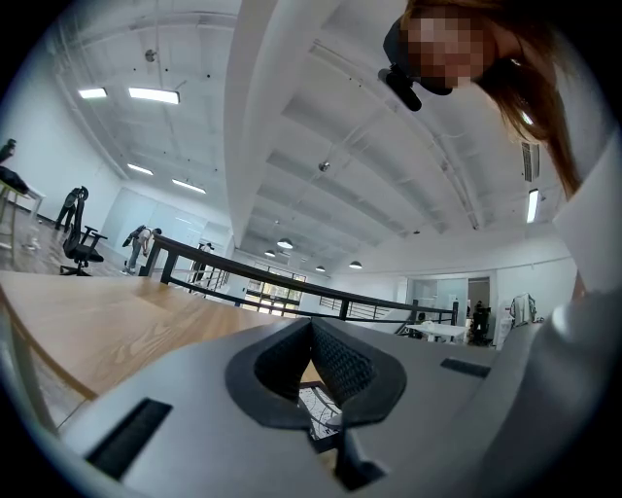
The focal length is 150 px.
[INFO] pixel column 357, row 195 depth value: 4.31 m
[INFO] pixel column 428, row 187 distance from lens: 3.10 m
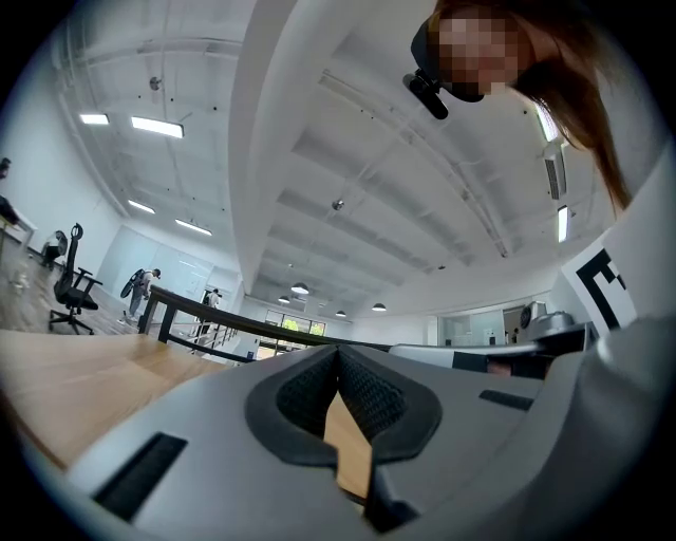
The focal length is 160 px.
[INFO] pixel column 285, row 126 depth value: 1.45 m
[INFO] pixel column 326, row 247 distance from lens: 5.42 m
